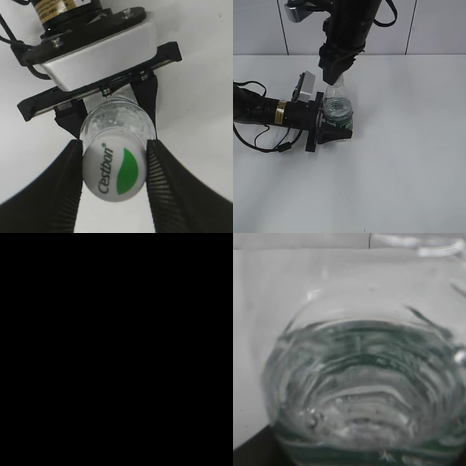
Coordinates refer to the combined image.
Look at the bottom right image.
Prompt: Judging from the image, how far is point column 280, row 252 from point column 327, row 240 in mm? Just the number.
Response: 140

Prompt: Camera distance of point column 246, row 333 in mm? Just the number.
Response: 275

Prompt: I want to know how far point column 327, row 240 is from the camera. Give it in mm. Just the number.
Response: 678

Prompt: How distant is point column 350, row 242 from point column 250, row 362 in mm? Just the number.
Response: 564

